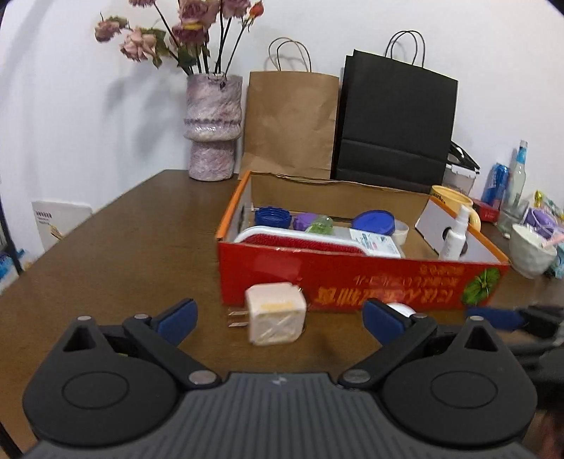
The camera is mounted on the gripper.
depth from camera for the surface at (249, 334)
Tell me briefly.
Estimated at 19.9 centimetres.

Which of the surface at (184, 167) and the surface at (405, 153) is at the greater distance from the camera? Tell me briefly.
The surface at (184, 167) is the farther one.

Tell me the distance between the camera and the surface at (489, 125). Tell me briefly.
Around 52.6 centimetres.

distance from camera to the surface at (202, 140)? Tell me briefly.
That's 51.0 centimetres.

Does the gap between the lens and the surface at (326, 84) exceed 35 centimetres? (yes/no)
Yes.

Give me the range from the camera to the surface at (161, 299). Tell me briefly.
The surface at (161, 299) sits about 23.4 centimetres away.

What's the spatial distance between the surface at (161, 299) and the surface at (405, 153)? Tell me briefly.
Roughly 52.2 centimetres.

